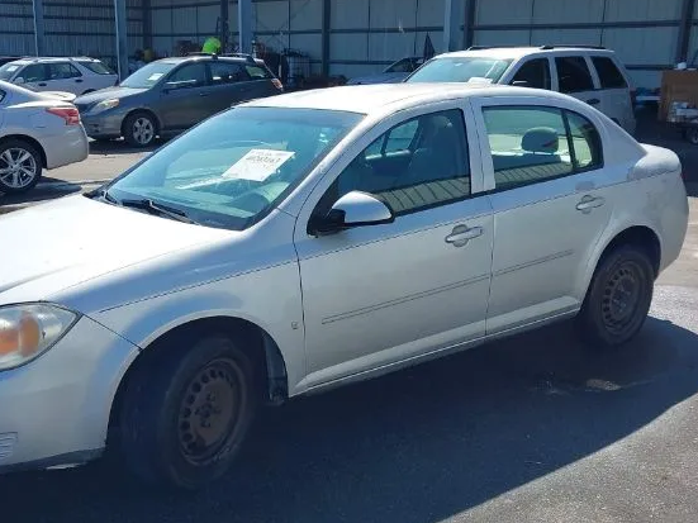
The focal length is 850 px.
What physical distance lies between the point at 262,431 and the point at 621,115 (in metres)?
9.64

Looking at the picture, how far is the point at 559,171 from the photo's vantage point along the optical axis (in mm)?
4861

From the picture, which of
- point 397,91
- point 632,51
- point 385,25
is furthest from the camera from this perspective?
point 385,25

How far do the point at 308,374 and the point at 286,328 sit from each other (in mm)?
280

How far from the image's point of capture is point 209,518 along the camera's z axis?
3.36m

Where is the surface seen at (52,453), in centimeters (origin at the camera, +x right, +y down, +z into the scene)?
(-112, 73, 315)

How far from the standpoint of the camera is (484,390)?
15.7ft

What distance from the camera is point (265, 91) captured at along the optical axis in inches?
660

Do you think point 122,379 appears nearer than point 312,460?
Yes

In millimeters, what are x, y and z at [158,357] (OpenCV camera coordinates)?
(-767, 388, 3391)

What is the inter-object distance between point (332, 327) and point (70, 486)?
133 centimetres

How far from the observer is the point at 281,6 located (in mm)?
34949

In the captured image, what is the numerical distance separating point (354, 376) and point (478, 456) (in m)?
0.68

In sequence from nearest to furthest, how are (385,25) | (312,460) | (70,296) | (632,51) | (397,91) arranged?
(70,296) → (312,460) → (397,91) → (632,51) → (385,25)

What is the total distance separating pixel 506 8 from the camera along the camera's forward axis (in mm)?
27462

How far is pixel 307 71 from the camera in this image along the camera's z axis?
107 feet

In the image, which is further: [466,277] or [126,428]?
[466,277]

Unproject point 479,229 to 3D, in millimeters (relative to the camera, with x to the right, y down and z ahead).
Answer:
(652, -157, 4314)

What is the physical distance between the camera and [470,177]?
439 cm

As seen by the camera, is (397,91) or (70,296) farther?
(397,91)

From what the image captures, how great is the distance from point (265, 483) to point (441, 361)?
183cm

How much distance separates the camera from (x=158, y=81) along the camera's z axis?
51.8 ft

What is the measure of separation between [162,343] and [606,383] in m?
2.70
